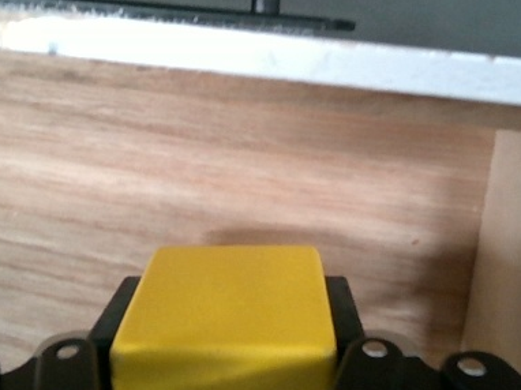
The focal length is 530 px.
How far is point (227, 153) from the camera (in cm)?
17.6
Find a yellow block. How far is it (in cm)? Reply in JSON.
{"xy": [222, 355], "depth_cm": 10.8}
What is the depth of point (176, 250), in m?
0.147
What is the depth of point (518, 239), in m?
0.142
